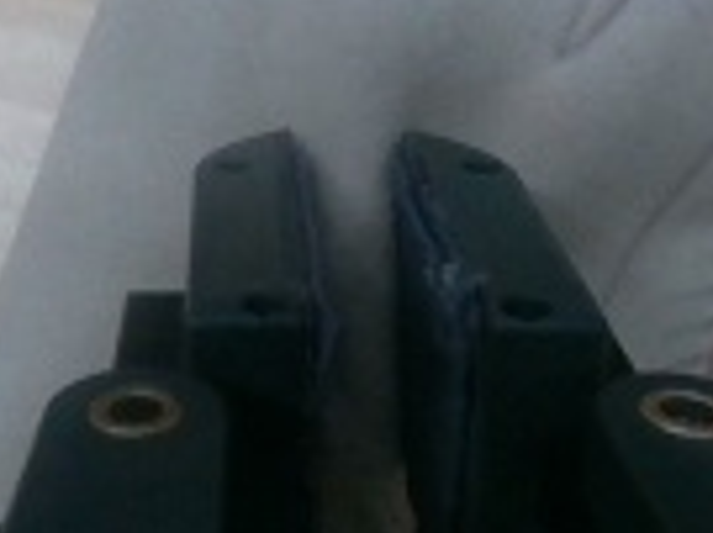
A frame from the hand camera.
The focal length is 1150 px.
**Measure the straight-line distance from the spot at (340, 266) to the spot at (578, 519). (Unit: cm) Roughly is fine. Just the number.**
3

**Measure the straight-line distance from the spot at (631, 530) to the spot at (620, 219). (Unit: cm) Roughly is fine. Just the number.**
5

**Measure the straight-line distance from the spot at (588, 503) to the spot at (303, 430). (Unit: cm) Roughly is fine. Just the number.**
2

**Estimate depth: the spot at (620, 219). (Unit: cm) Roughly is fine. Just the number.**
11

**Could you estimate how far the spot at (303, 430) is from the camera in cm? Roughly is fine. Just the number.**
8

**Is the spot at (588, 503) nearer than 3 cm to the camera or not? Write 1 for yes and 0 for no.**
0

